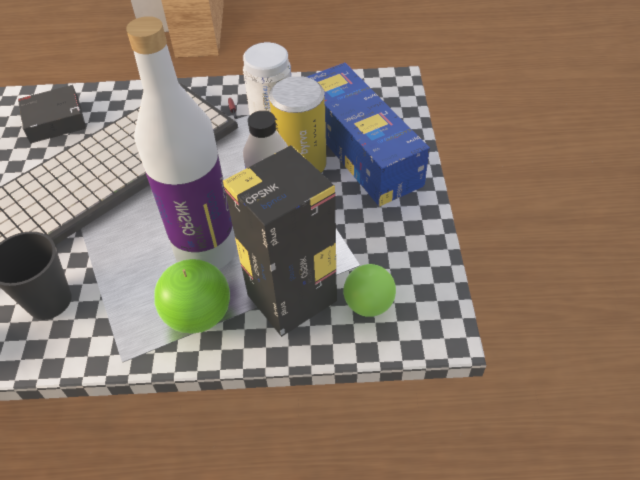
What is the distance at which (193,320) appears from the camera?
2.122ft

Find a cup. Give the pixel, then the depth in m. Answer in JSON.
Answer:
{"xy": [25, 264], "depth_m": 0.706}

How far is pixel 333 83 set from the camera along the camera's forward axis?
84.9cm

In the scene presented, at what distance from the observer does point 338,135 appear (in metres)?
0.823

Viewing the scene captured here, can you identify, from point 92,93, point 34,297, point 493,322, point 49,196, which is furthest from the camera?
point 493,322

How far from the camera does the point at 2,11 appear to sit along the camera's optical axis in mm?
2673

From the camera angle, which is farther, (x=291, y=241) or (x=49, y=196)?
(x=49, y=196)

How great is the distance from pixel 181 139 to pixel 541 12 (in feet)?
7.719

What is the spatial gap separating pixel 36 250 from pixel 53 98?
1.014 ft

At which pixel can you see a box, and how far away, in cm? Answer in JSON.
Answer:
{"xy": [371, 137], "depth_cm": 78.1}

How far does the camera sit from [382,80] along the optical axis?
960 mm

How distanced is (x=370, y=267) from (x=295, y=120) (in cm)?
20.2

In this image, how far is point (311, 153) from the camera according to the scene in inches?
31.23

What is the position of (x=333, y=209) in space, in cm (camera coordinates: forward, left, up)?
(58.9, -1.3, 2.8)

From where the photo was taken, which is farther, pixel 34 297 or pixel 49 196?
pixel 49 196

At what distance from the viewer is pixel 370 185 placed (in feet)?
2.614

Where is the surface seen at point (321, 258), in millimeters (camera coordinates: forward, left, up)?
(632, -1, -18)

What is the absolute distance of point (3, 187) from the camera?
82.1 centimetres

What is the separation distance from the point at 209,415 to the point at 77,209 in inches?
34.18
